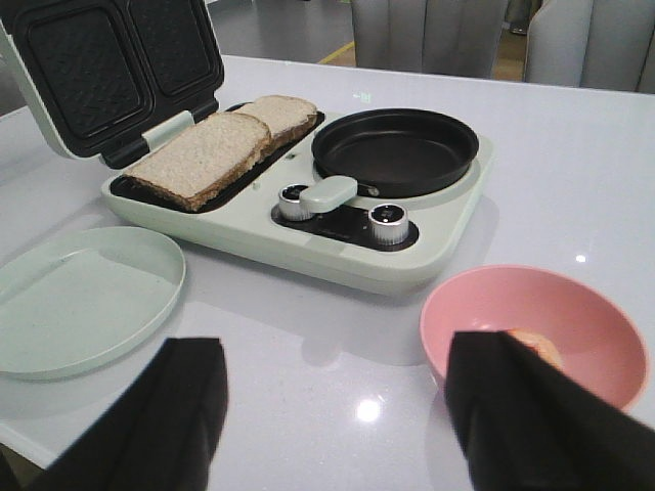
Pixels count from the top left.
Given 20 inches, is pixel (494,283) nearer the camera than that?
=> yep
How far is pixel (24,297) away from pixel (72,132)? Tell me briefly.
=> From pixel (24,297) to pixel (72,132) it is 6.4 inches.
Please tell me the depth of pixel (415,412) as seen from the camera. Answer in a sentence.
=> The distance from the camera to pixel (415,412) comes out to 13.6 inches.
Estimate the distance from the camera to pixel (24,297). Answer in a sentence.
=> The estimated depth of pixel (24,297) from the camera is 18.3 inches.
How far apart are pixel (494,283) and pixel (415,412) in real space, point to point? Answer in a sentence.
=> The vector from pixel (494,283) to pixel (415,412) has a length of 4.3 inches.
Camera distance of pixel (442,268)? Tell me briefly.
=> The distance from the camera to pixel (442,268) is 15.6 inches.
